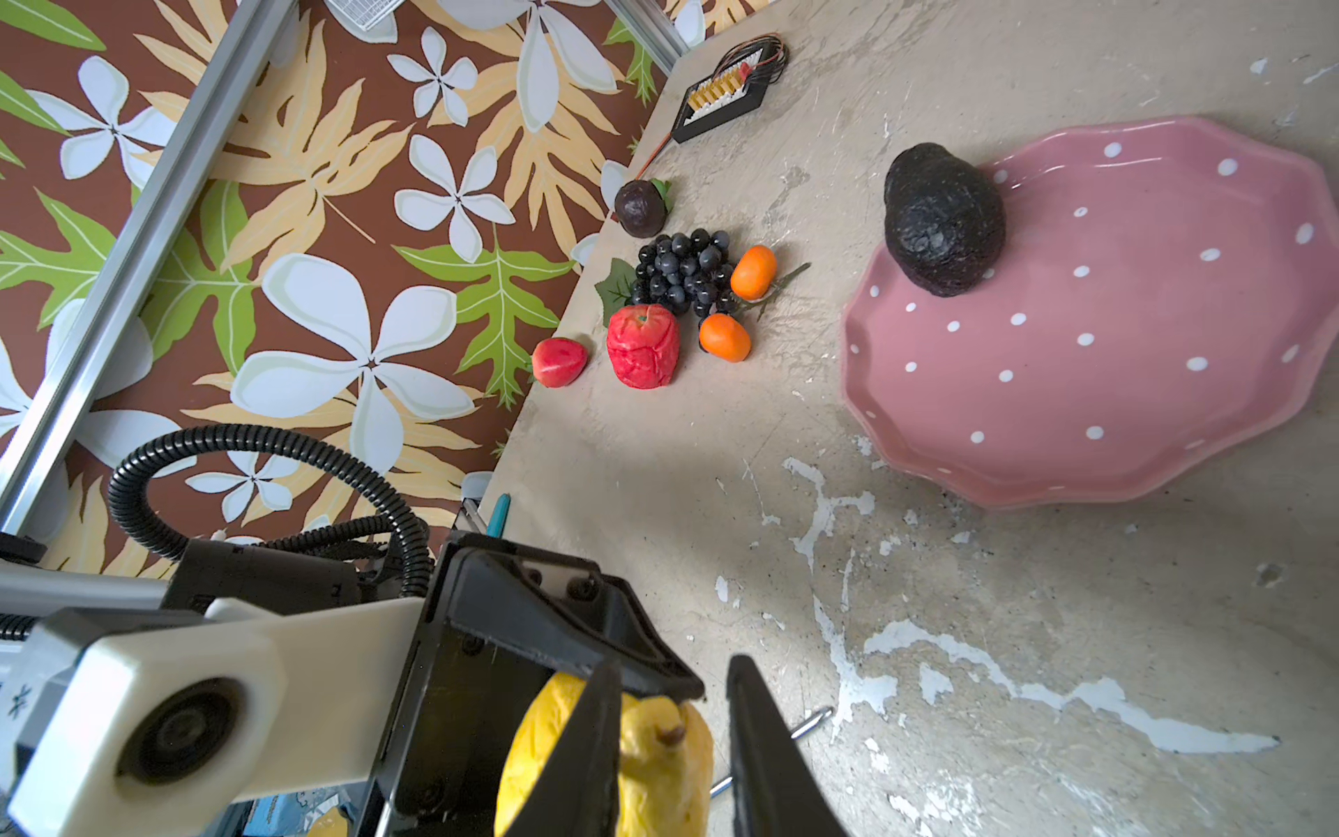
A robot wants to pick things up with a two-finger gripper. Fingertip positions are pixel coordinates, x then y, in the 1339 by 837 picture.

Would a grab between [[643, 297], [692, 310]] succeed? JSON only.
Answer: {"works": false, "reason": "slips"}

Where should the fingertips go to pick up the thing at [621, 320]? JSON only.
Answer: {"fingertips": [[618, 387], [651, 301]]}

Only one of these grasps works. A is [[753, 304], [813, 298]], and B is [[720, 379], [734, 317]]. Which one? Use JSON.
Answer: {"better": "B", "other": "misses"}

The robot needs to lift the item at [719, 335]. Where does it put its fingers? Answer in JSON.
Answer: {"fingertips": [[716, 373], [754, 318]]}

